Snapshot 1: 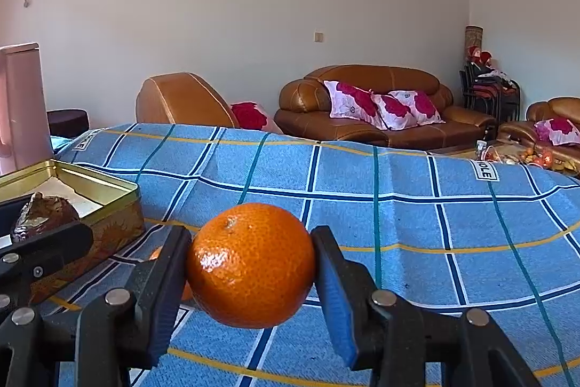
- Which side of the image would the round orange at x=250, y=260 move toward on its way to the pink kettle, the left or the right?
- Left
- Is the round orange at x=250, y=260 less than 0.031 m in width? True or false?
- False
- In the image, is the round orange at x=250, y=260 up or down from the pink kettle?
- Down
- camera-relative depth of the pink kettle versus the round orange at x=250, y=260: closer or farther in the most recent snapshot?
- Farther
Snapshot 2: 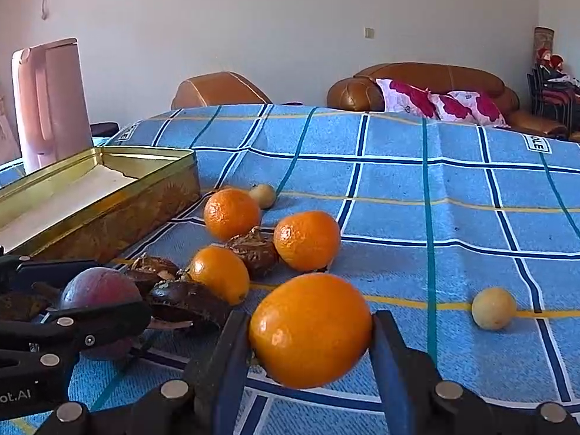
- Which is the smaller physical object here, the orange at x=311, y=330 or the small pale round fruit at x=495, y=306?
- The small pale round fruit
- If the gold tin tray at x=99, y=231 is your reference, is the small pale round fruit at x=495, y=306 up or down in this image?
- Down
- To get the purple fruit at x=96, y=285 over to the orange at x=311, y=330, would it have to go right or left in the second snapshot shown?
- Right
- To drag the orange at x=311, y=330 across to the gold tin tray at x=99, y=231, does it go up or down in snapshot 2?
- Up
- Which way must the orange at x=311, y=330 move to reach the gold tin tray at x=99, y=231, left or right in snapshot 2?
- Left
